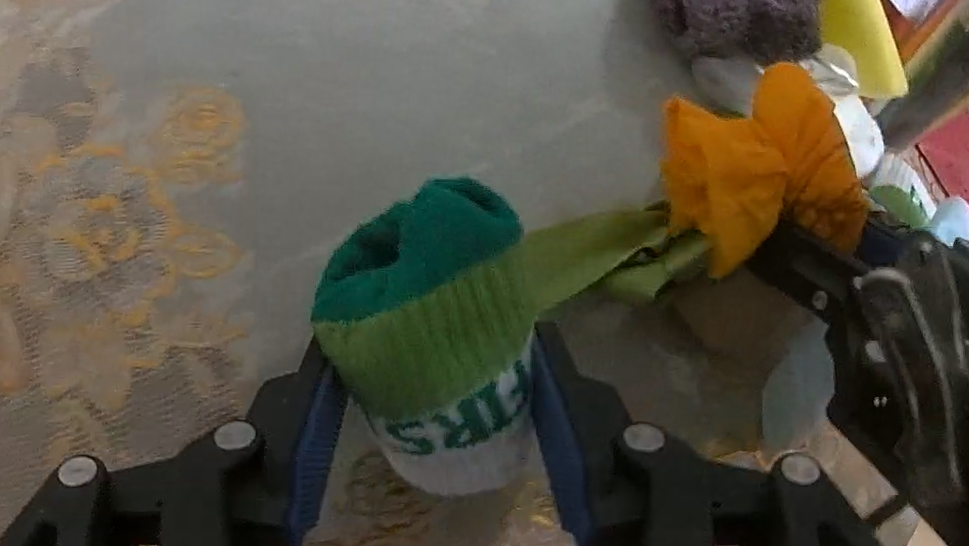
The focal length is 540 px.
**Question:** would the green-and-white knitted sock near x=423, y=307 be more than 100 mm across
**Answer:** No.

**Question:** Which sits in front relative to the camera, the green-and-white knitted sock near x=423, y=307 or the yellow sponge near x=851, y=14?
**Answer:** The green-and-white knitted sock.

